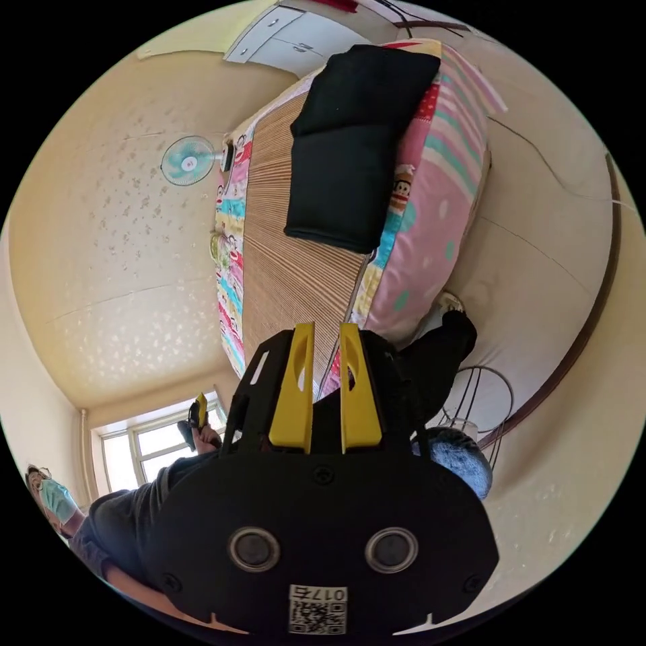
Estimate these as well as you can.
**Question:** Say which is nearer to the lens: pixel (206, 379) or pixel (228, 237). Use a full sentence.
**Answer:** Of pixel (228, 237) and pixel (206, 379), the one nearer the lens is pixel (228, 237).

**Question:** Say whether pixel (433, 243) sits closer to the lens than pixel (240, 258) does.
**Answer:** Yes

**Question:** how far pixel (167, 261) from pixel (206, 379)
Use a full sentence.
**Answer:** The distance separating pixel (167, 261) and pixel (206, 379) is roughly 1.60m.

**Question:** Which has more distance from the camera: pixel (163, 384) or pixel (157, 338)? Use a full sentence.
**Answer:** Between pixel (157, 338) and pixel (163, 384), the object deeper in the scene is pixel (163, 384).

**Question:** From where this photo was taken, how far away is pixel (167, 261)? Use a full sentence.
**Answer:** Relative to the camera, pixel (167, 261) sits at a depth of 1.23m.

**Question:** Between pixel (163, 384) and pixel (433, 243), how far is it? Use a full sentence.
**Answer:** As the crow flies, pixel (433, 243) to pixel (163, 384) is 2.85m.

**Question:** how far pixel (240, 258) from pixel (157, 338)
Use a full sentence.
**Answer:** Pixel (240, 258) and pixel (157, 338) sit about 1.43m from each other.

